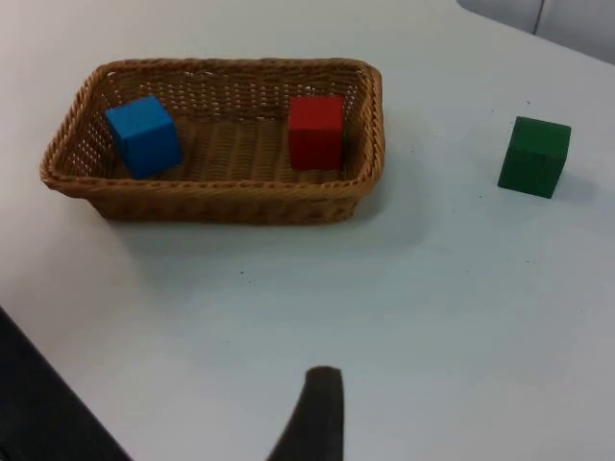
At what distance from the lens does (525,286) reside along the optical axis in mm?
485

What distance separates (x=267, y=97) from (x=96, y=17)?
335mm

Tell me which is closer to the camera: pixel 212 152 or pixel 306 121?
pixel 306 121

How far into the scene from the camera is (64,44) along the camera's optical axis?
0.749 meters

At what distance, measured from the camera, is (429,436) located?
1.322 ft

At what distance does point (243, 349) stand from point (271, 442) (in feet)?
0.254

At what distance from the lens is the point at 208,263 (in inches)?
20.00

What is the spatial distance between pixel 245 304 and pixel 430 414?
0.167m

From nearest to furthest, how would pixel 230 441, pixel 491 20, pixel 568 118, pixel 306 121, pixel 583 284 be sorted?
pixel 230 441
pixel 583 284
pixel 306 121
pixel 568 118
pixel 491 20

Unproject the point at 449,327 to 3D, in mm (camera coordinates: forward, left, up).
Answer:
(461, -112, -63)

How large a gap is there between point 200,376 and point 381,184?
0.839 feet

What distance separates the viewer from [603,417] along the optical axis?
40.9cm

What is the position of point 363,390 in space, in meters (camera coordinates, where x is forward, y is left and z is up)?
(0.426, -0.042, -0.104)

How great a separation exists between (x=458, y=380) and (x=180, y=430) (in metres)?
0.202

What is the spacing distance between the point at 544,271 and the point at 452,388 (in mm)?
143

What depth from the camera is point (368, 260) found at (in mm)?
507

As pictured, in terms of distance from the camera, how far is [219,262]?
0.509m

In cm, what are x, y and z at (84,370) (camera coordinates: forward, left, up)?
(44.2, 16.6, -9.2)

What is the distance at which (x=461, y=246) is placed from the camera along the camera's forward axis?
1.692 feet

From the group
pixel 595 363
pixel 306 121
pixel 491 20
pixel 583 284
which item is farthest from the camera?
pixel 491 20

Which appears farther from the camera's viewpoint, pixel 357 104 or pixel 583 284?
pixel 357 104

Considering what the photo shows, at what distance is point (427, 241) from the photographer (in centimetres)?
52.1

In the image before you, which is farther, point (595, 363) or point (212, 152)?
point (212, 152)
